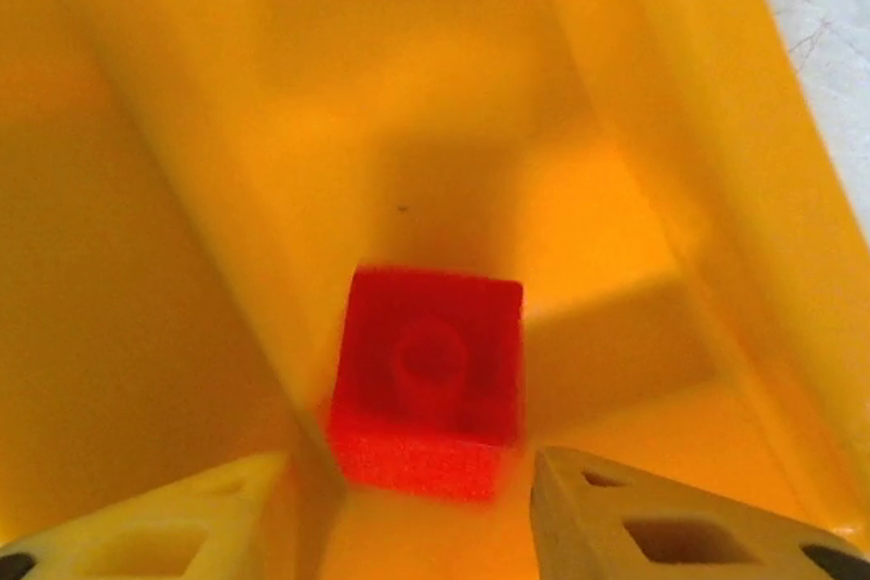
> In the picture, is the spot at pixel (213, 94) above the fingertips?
yes
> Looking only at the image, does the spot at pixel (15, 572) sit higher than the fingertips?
no
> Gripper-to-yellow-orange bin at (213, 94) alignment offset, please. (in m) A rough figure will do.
left: 0.04 m and up: 0.04 m
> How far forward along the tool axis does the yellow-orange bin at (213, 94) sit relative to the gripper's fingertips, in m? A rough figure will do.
0.08 m
